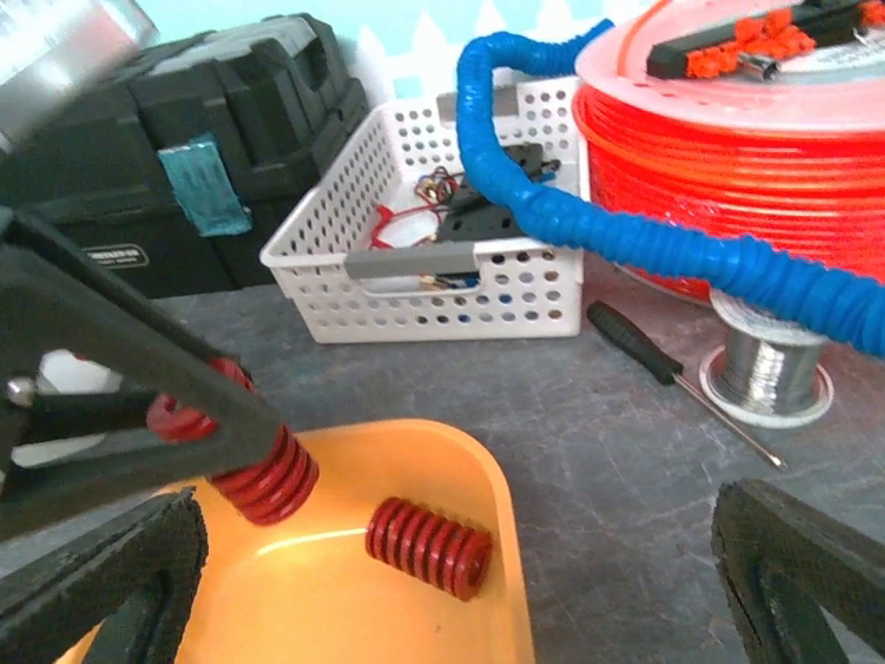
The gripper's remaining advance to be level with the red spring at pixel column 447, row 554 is 8.7 cm.
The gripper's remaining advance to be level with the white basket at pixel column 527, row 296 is 23.6 cm.
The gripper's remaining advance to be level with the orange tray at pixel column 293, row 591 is 9.7 cm.
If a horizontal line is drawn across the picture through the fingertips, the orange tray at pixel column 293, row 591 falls below it.
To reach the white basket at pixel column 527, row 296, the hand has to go right.
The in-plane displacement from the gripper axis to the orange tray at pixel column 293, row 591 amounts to 7.1 cm to the left and 15.1 cm down.
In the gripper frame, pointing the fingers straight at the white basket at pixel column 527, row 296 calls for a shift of 4.9 cm to the right and 5.9 cm down.
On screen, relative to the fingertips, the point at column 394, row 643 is lower.
